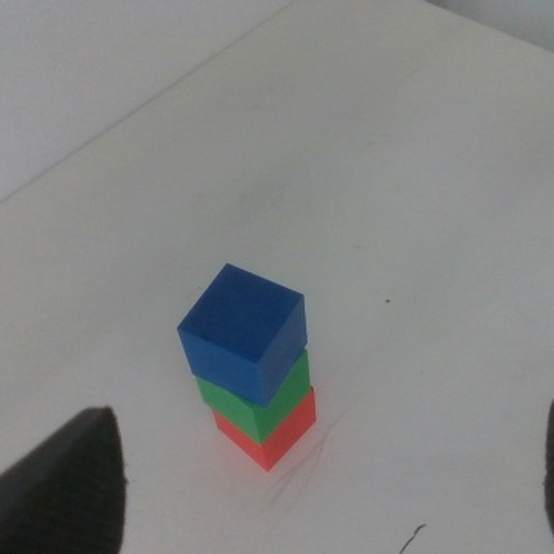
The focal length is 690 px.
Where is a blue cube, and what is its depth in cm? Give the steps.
Location: (243, 325)
Opposite edges: (217, 386), (268, 280)
Span in the image = √((268 − 217)² + (386 − 280)²) = 118 px
Real span ≈ 7.1 cm
Depth = focal length × real span ÷ span in the image = 690 × 7.1 ÷ 118 = 41.5 cm
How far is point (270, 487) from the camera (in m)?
0.484
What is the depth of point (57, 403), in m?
0.538
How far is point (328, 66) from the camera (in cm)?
76.7
